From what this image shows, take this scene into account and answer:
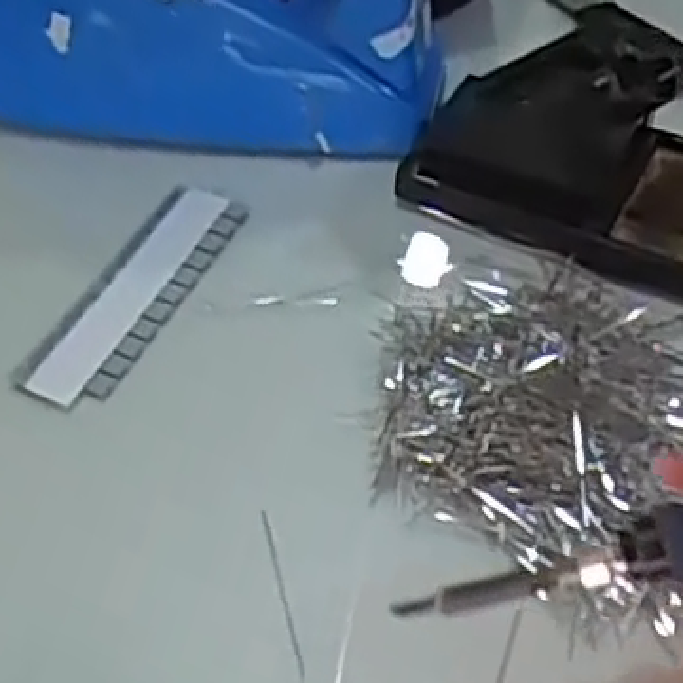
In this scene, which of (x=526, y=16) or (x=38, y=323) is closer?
(x=38, y=323)

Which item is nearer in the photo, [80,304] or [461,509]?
[461,509]

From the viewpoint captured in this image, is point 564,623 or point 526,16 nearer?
point 564,623

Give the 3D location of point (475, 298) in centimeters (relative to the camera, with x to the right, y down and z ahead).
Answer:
(5.3, -1.7, 47.6)

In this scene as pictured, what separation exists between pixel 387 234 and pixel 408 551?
0.504 feet

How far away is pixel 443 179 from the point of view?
50.7 cm

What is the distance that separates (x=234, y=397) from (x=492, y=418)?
0.325 ft

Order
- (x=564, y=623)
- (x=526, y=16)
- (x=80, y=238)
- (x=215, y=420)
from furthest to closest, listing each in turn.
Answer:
1. (x=526, y=16)
2. (x=80, y=238)
3. (x=215, y=420)
4. (x=564, y=623)

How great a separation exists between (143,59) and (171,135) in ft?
0.124

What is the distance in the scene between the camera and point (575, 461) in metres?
0.429

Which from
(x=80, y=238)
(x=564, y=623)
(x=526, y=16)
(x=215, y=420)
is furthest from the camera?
(x=526, y=16)

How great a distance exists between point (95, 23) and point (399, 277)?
0.173 m

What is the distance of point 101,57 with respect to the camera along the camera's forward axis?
0.525 meters

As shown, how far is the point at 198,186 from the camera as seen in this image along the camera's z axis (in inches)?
20.76

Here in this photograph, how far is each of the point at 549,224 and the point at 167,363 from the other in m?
0.165

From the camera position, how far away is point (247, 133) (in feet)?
1.777

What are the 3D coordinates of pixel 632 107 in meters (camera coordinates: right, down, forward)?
(0.112, -0.090, 0.466)

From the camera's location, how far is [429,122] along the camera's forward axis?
0.547 metres

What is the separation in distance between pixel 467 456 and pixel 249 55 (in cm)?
20.8

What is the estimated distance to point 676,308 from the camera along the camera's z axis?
18.93 inches

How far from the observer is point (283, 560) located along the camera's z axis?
417mm

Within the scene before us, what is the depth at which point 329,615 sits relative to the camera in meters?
0.401

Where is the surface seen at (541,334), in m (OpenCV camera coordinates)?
(0.077, -0.002, 0.461)
